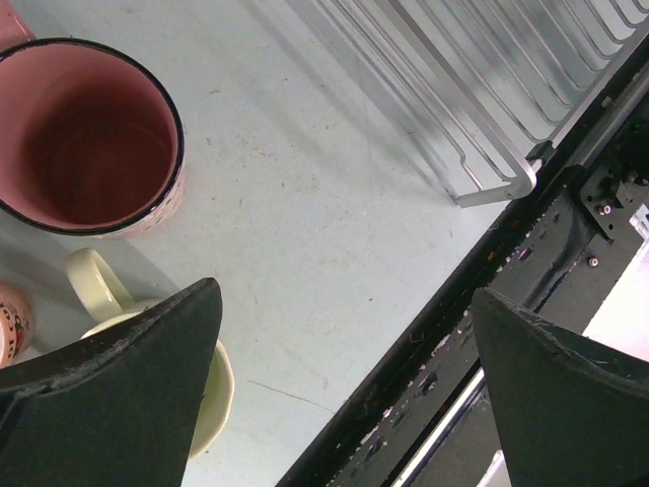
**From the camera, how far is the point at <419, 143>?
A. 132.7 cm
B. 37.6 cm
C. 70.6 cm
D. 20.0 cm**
B. 37.6 cm

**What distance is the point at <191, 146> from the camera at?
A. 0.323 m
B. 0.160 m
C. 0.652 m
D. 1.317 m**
A. 0.323 m

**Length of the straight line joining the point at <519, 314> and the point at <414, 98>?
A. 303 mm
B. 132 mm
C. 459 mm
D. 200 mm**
A. 303 mm

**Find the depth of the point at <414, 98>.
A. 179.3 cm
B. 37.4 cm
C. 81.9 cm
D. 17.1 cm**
B. 37.4 cm

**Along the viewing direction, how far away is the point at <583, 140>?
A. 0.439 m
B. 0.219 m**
A. 0.439 m

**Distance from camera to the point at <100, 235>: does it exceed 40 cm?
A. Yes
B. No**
B. No

